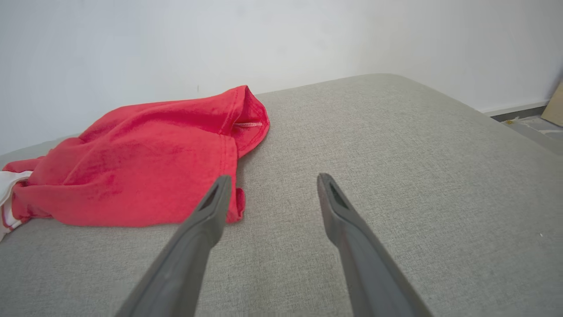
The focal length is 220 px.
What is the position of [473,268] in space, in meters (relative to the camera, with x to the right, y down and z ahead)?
(0.144, 0.071, 0.154)

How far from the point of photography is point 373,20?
552mm

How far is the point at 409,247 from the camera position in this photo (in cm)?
16.9

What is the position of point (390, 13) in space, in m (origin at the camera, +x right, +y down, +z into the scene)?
(0.283, -0.422, 0.546)

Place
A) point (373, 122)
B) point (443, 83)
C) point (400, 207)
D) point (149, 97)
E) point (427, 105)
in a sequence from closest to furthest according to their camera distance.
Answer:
1. point (400, 207)
2. point (373, 122)
3. point (427, 105)
4. point (149, 97)
5. point (443, 83)

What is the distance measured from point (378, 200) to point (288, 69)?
1.691ft

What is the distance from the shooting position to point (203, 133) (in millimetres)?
244

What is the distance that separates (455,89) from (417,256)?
0.779 m

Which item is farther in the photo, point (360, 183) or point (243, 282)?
point (360, 183)

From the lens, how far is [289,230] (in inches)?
7.53

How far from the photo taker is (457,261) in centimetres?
15.9

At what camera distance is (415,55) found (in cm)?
61.3

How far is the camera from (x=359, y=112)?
319 millimetres

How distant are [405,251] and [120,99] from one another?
2.451 feet

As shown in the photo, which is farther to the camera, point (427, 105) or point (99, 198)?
point (427, 105)

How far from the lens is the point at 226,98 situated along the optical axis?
277mm

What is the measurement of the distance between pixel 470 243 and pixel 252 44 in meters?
0.598

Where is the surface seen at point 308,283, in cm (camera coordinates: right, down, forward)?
(2.0, 8.3, 16.2)

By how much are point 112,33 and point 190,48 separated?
0.605 feet

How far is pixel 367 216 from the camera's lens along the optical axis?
19.1cm

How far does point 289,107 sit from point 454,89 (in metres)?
0.662

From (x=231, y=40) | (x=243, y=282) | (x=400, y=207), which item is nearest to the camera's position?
(x=243, y=282)

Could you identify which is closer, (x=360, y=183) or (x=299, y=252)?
(x=299, y=252)
